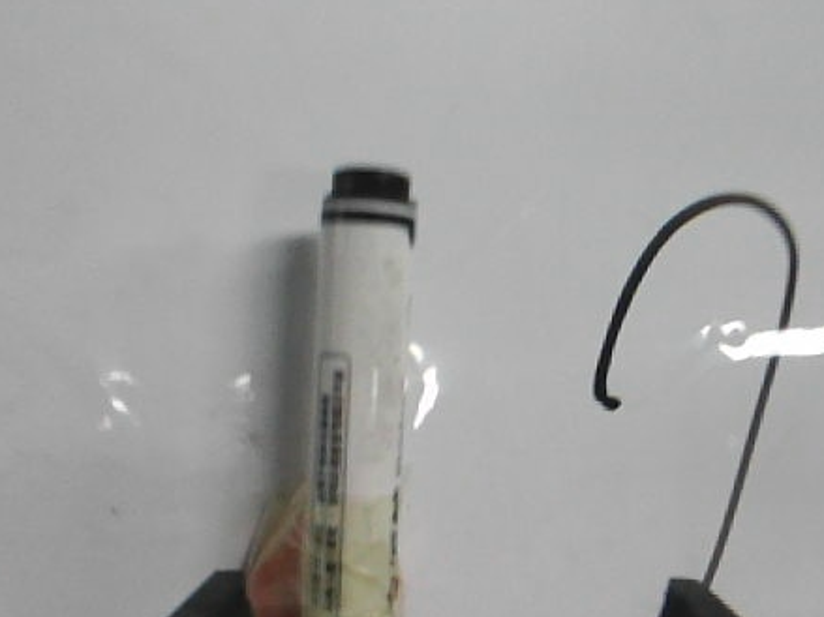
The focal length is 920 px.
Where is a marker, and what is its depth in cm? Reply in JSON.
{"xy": [350, 574], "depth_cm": 14.6}
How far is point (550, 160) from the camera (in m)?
0.181
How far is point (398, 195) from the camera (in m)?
0.142
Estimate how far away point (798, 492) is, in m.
0.219
